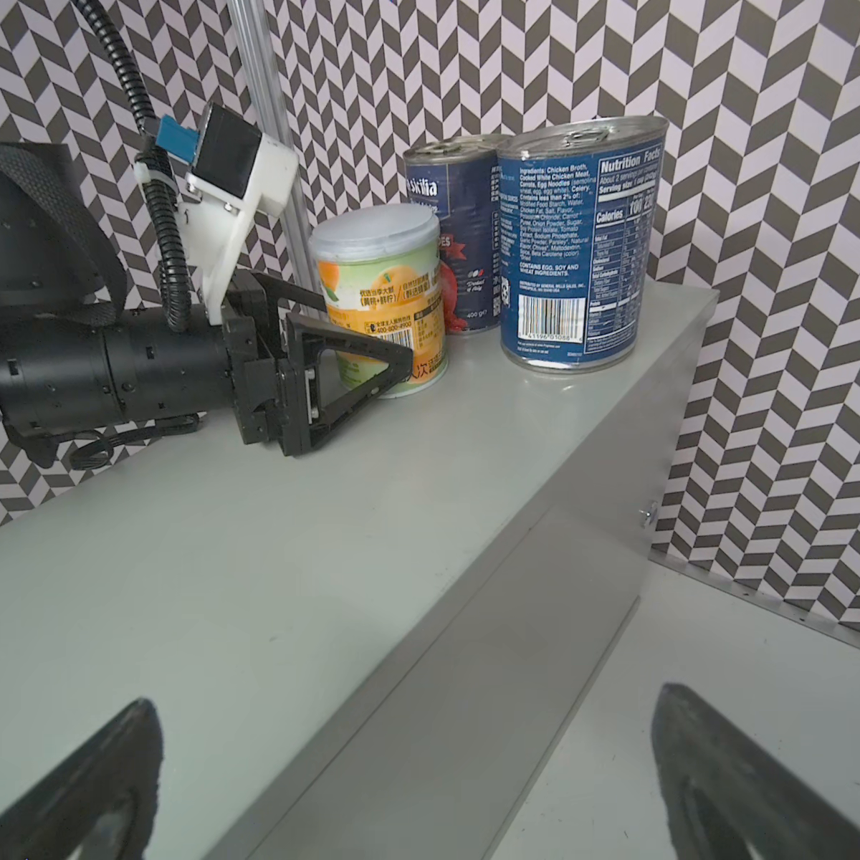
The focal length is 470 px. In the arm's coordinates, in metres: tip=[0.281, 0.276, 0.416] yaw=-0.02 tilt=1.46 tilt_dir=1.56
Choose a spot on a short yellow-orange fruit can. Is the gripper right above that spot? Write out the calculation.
Short yellow-orange fruit can: at (380, 298)
Going straight down, the gripper lands at: (421, 853)
Gap right in the picture ≈ -0.002 m
Gap up in the picture ≈ 0.216 m
Picture right, in the arm's axes = (cos(yaw), sin(yaw)) = (cos(-0.02), sin(-0.02)) = (1.000, -0.020)
Picture up, in the arm's axes = (-sin(yaw), cos(yaw)) = (0.020, 1.000)
Move = gap right · picture right + gap up · picture up = -0.002 · (1.000, -0.020) + 0.216 · (0.020, 1.000) = (0.002, 0.216) m
Target = tip + move = (0.281, 0.276) + (0.002, 0.216) = (0.283, 0.492) m
Distance to move = √(0.002² + 0.216²) = 0.216 m
Lined up (within 0.02 m)? 0.216 ≥ 0.02, so no
